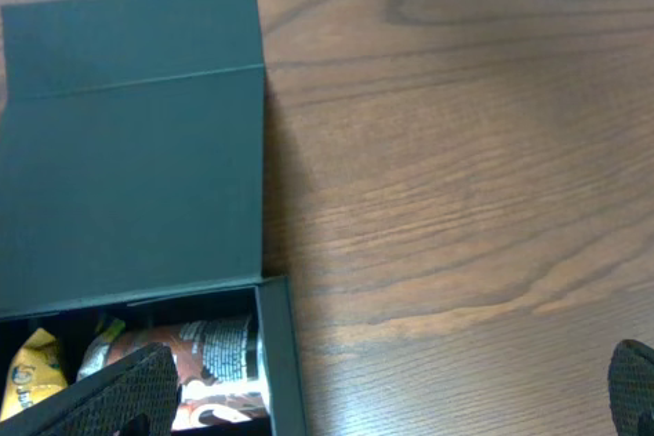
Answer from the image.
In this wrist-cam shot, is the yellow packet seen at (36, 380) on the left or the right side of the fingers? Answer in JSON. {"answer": "left"}
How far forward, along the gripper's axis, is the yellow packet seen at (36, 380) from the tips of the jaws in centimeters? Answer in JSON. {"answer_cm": 13.5}
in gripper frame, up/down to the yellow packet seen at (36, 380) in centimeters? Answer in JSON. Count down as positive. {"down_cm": 13.9}
